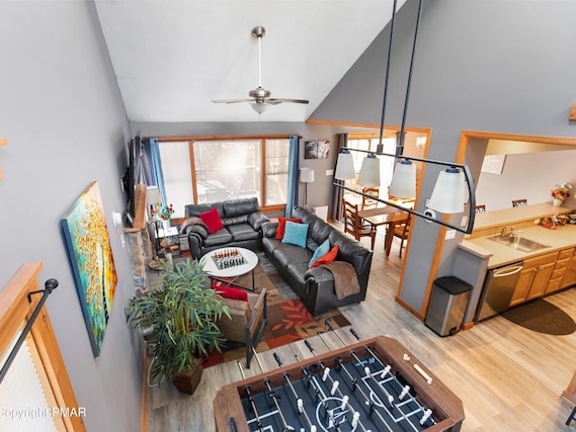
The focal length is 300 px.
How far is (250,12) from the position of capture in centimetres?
337

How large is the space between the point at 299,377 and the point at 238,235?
373 cm

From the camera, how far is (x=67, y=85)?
161cm

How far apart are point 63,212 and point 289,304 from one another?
3448 millimetres

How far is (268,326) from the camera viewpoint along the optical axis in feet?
12.8

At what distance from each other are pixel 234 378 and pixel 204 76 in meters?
4.03

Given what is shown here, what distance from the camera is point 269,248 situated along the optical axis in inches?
207

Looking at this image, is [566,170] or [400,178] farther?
[566,170]

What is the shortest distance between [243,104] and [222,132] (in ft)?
2.85

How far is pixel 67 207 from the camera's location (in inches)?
54.5

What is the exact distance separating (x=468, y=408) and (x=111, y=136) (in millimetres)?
4432

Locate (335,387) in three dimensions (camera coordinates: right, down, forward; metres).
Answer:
(0.31, 1.13, 1.96)

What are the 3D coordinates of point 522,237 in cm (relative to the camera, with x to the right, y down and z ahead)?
(347, 32, 449)

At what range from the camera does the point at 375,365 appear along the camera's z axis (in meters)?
2.25

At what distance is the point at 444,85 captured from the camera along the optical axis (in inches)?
130

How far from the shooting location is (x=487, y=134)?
2964mm

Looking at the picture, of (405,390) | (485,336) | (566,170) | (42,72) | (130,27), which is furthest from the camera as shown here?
(566,170)

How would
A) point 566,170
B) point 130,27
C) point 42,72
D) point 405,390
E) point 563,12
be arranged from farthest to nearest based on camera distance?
point 566,170 → point 130,27 → point 563,12 → point 405,390 → point 42,72

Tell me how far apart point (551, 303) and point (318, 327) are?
355 centimetres

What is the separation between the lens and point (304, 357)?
3.42 meters

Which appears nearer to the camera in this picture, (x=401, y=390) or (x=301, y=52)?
(x=401, y=390)

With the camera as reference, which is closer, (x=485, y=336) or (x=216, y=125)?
(x=485, y=336)

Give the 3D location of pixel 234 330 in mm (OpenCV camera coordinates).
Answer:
(-600, 1273, 3284)
